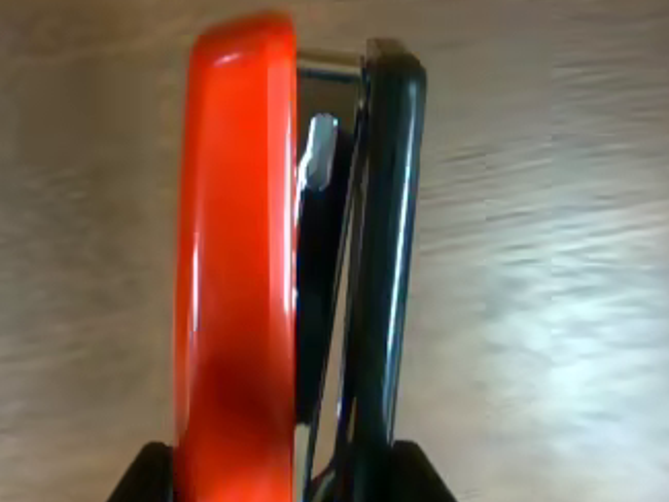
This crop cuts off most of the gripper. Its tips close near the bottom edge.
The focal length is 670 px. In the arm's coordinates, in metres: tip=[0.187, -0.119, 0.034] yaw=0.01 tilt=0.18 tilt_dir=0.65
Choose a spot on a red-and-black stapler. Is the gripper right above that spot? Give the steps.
Red-and-black stapler: pixel (250, 241)
Going straight down, the gripper lands at: (283, 478)
Gap right in the image: about -0.006 m
Gap up in the image: about 0.040 m
Image right, in the arm's axes = (cos(yaw), sin(yaw)) = (cos(0.01), sin(0.01)) = (1.000, 0.010)
Image up, in the arm's axes = (-sin(yaw), cos(yaw)) = (-0.010, 1.000)
Move = gap right * image right + gap up * image up = -0.006 * (1.000, 0.010) + 0.040 * (-0.010, 1.000) = (-0.006, 0.040) m
New position = tip + move = (0.187, -0.119) + (-0.006, 0.040) = (0.181, -0.079) m
Distance to move = sqrt((-0.006)^2 + 0.040^2) = 0.040 m
Lined up (within 0.02 m)? 0.040 >= 0.02, so no
